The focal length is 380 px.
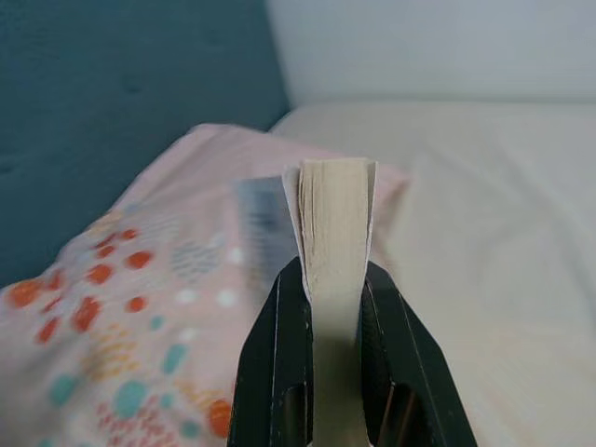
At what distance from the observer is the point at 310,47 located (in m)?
0.86

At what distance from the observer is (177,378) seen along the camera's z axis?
34.4 centimetres

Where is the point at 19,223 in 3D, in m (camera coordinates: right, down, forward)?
(-0.338, 0.001, 0.463)

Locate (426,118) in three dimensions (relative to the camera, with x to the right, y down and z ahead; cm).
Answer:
(27.0, -21.5, 79.3)

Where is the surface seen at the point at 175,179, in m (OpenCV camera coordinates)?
(-0.184, -0.064, 0.574)

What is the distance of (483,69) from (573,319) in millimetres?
570

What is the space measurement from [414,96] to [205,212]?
58.5cm

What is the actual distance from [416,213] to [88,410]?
0.48m

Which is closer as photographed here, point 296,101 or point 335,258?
point 335,258

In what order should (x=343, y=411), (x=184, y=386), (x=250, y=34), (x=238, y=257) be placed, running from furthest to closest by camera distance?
(x=250, y=34) → (x=238, y=257) → (x=184, y=386) → (x=343, y=411)

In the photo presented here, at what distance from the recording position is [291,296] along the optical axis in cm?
8.3

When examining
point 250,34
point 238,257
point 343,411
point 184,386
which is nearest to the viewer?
point 343,411

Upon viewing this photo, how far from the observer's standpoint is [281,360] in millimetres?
68

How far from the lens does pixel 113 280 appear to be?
0.41 metres

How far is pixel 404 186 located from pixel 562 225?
0.746 feet

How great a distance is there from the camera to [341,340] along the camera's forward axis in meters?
0.08

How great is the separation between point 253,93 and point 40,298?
0.58m

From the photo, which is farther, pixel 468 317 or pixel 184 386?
pixel 468 317

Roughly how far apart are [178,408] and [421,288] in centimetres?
31.7

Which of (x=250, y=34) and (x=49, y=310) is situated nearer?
(x=49, y=310)

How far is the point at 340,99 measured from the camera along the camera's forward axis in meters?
0.91

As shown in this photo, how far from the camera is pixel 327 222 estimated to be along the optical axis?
87mm

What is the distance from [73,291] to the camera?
16.16 inches
